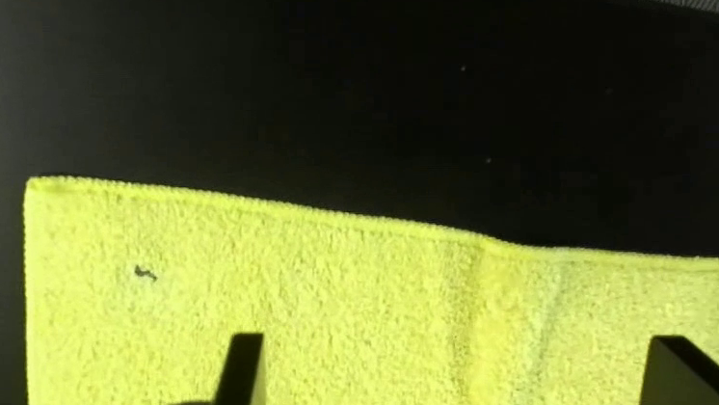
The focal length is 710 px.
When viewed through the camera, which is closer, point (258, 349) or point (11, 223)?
point (258, 349)

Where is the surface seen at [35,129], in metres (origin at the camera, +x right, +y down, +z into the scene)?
(-0.121, -0.027, 0.261)

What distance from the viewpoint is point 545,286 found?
0.296 m

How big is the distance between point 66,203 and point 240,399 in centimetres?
17.4

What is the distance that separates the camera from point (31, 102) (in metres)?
0.259

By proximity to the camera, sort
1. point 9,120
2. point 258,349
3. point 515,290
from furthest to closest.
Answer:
1. point 515,290
2. point 9,120
3. point 258,349

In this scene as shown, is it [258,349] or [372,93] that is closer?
[258,349]

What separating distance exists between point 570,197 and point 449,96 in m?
0.065

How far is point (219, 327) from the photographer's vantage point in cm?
28.4

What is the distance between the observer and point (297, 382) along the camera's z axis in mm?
293

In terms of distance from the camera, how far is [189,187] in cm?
27.2

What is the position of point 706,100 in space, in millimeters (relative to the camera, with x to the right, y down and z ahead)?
(135, -39, 288)

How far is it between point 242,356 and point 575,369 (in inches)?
8.22

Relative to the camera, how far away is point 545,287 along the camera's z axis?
296mm

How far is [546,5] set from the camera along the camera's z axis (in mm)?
272

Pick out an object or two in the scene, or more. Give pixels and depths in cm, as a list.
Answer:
- cloth [339,325]: 29.0 cm

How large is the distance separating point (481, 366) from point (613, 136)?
0.108 m

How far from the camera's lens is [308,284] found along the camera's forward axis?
285 mm
